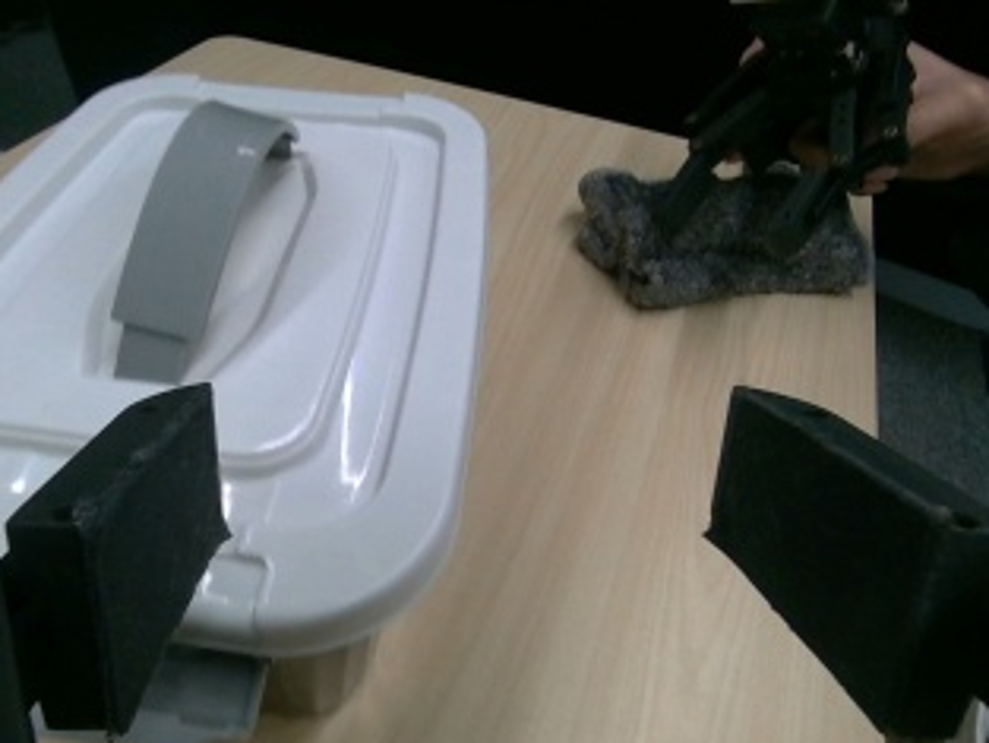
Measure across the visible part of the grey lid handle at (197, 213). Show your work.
Real size ≈ 8.5 cm
Endpoints: (120, 373), (247, 111)
Apparent size = sqrt((247 - 120)^2 + (373 - 111)^2) = 291 px
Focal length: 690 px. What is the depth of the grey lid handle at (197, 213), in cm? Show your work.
Distance from the camera = focal length * real size / apparent size = 690 * 8.5 / 291 = 20.2 cm
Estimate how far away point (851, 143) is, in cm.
33.0
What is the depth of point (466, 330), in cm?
19.6
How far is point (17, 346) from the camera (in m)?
0.187
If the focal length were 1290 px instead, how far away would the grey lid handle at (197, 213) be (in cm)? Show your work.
Distance from the camera = focal length * real size / apparent size = 1290 * 8.5 / 291 = 37.7 cm
